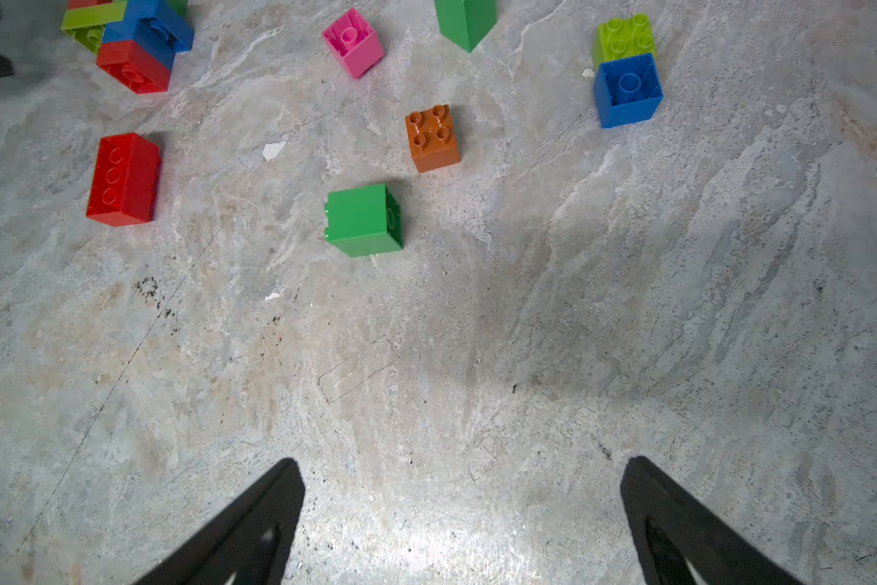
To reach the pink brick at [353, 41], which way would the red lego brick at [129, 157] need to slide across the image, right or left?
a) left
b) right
b)

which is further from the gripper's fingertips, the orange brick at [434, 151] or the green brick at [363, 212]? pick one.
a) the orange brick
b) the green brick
a)

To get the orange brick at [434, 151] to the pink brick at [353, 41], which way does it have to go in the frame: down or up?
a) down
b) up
b)

